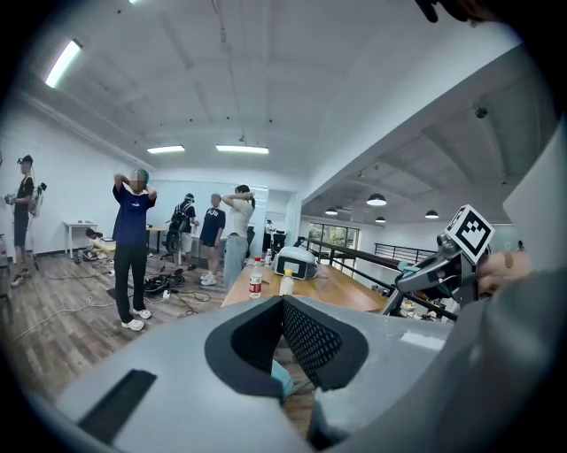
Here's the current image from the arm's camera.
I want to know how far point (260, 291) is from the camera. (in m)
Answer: 0.69 m
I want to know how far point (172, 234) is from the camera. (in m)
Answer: 2.19 m
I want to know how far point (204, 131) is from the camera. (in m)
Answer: 2.88 m
